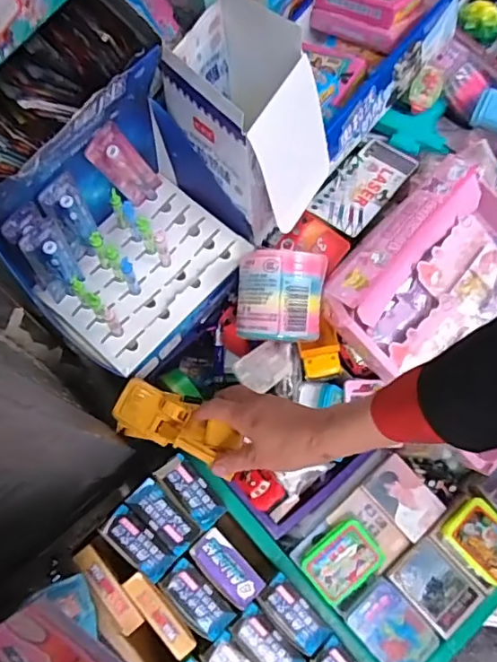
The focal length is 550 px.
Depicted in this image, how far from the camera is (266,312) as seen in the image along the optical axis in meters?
0.559

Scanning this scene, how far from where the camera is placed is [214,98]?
49.4 centimetres

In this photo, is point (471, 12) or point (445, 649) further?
point (471, 12)

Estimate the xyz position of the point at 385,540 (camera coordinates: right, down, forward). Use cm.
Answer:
(15.7, 24.2, 62.9)

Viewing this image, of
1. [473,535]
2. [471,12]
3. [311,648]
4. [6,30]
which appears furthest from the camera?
[471,12]

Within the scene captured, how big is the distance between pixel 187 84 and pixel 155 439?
344 mm

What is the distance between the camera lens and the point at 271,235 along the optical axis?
2.217 ft

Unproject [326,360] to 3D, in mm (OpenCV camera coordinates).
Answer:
(88, 34, 632)

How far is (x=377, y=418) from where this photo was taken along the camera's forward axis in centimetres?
40.3

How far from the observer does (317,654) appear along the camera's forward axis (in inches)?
21.67

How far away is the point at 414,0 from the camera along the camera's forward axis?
26.88 inches

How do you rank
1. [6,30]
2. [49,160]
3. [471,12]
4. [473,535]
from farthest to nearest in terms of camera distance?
1. [471,12]
2. [473,535]
3. [49,160]
4. [6,30]

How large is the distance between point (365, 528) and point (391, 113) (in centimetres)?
53.3

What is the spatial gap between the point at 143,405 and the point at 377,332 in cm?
27.8

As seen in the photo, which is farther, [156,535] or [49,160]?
[156,535]

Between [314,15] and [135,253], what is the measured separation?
40.5cm

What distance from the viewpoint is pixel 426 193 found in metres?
0.650

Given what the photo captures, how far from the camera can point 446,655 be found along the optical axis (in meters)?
0.601

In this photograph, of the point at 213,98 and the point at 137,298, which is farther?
the point at 137,298

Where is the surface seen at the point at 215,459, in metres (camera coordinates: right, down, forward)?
(-0.032, 0.125, 0.519)

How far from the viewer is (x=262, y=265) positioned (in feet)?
1.838

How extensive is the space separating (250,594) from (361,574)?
132mm

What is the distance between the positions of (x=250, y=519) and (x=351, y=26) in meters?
0.614
